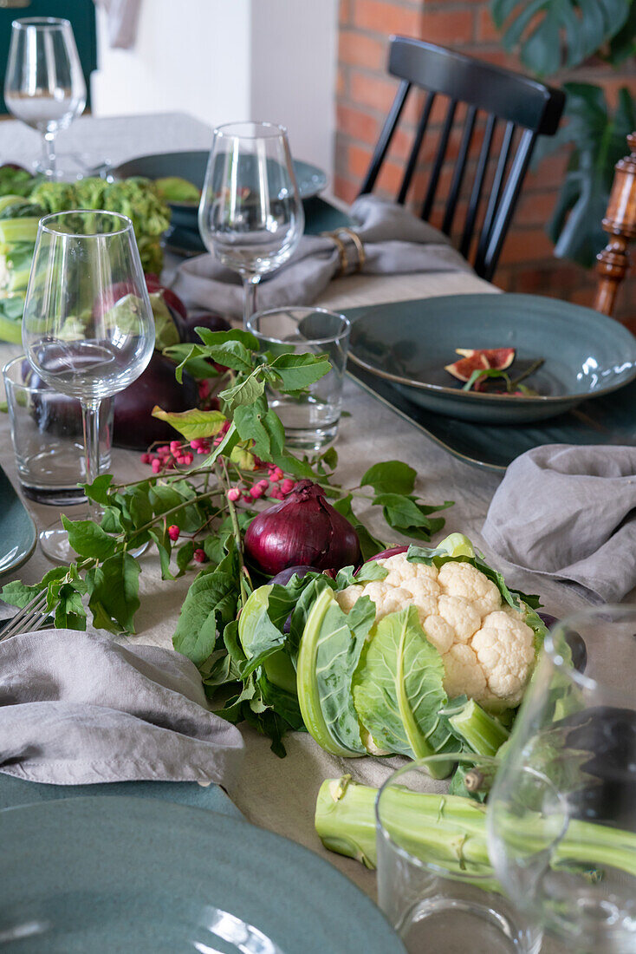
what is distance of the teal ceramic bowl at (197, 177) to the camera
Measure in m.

About 1.607 m from the camera.

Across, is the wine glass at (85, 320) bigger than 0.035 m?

Yep.

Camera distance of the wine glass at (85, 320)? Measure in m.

0.893 m.

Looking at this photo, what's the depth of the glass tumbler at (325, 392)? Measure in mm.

Roughly 1078 mm from the viewpoint.

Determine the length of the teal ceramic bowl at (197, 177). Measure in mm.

About 228 mm, I think.

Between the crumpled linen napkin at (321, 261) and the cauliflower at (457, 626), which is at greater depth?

It would be the crumpled linen napkin.

